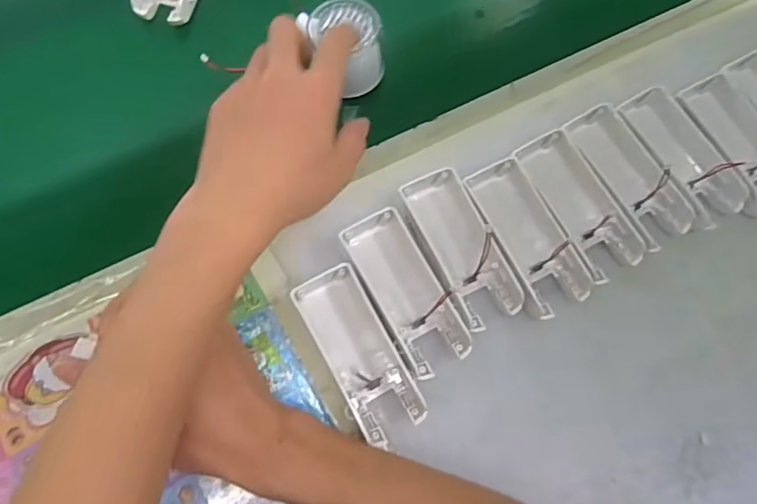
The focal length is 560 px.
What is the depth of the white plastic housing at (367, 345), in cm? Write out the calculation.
Opposite edges: (301, 284), (389, 448)
Physical size: about 12.0 cm
Apparent size = sqrt((389 - 301)^2 + (448 - 284)^2) = 186 px
Distance = focal length * physical size / apparent size = 560 * 12.0 / 186 = 36.1 cm
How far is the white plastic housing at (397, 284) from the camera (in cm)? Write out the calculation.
Opposite edges: (350, 226), (433, 376)
Physical size: about 11.6 cm
Apparent size = sqrt((433 - 350)^2 + (376 - 226)^2) = 171 px
Distance = focal length * physical size / apparent size = 560 * 11.6 / 171 = 38.0 cm
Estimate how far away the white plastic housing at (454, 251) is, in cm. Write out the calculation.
Opposite edges: (434, 172), (509, 315)
Physical size: about 11.3 cm
Apparent size = sqrt((509 - 434)^2 + (315 - 172)^2) = 161 px
Distance = focal length * physical size / apparent size = 560 * 11.3 / 161 = 39.3 cm
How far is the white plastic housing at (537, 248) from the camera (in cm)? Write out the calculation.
Opposite edges: (480, 171), (552, 316)
Physical size: about 11.5 cm
Apparent size = sqrt((552 - 480)^2 + (316 - 171)^2) = 162 px
Distance = focal length * physical size / apparent size = 560 * 11.5 / 162 = 39.8 cm
